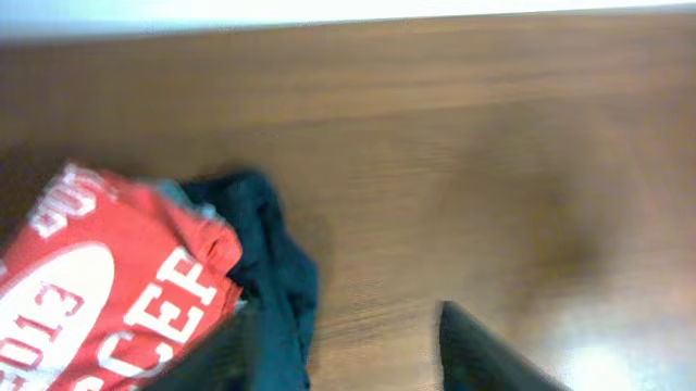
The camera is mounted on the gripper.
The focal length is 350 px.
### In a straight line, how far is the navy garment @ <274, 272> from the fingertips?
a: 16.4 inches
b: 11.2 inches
b

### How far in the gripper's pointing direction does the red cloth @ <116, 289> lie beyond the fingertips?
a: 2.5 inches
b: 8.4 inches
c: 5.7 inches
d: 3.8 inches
c

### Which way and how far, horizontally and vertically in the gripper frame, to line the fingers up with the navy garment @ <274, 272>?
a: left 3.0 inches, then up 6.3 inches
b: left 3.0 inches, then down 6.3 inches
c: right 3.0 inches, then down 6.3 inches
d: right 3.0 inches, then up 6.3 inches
b

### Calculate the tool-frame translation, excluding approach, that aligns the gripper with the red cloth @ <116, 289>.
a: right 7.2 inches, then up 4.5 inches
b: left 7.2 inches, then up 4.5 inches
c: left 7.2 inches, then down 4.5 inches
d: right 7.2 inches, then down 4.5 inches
c

